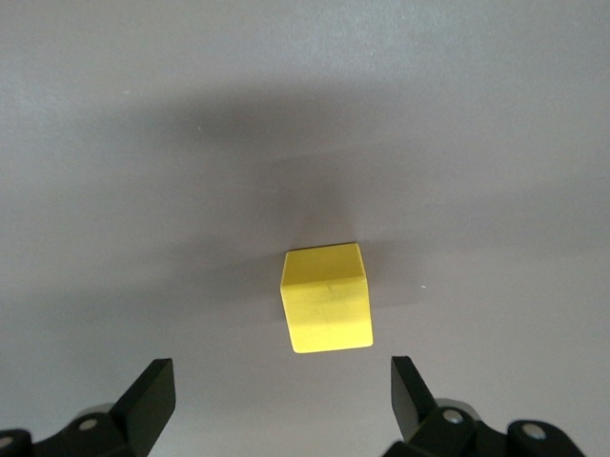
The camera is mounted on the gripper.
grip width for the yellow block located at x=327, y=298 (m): 0.048
